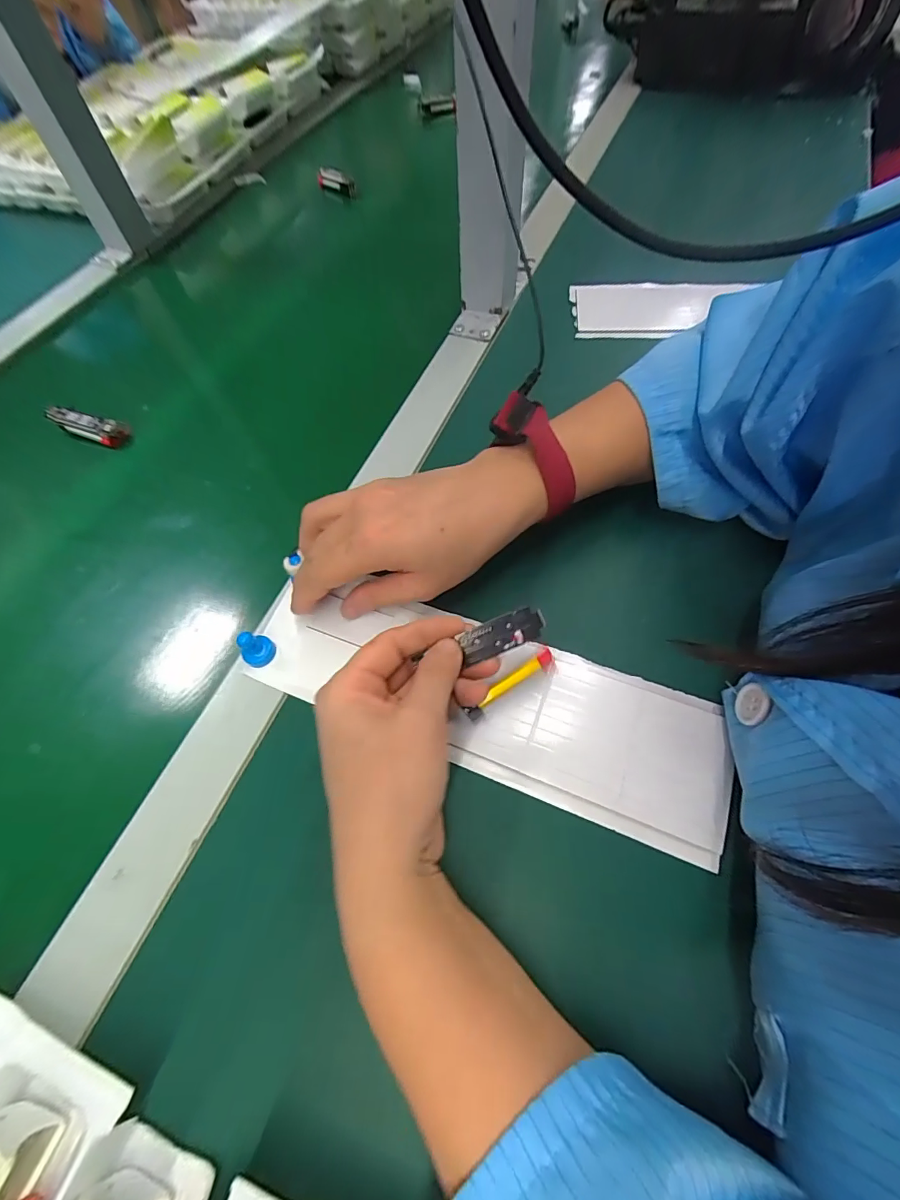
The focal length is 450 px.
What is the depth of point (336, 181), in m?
0.565
